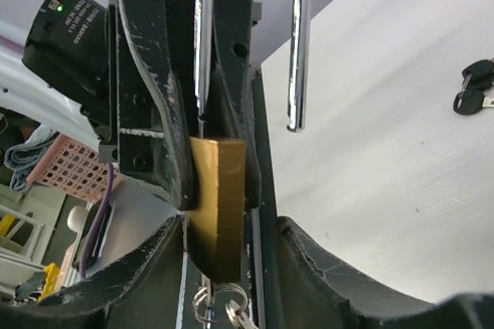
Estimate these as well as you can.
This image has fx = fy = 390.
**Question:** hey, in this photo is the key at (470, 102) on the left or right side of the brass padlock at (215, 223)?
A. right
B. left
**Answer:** A

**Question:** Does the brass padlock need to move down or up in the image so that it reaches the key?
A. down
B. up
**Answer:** B

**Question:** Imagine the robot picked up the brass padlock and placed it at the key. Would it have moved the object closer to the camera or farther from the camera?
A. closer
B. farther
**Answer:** B

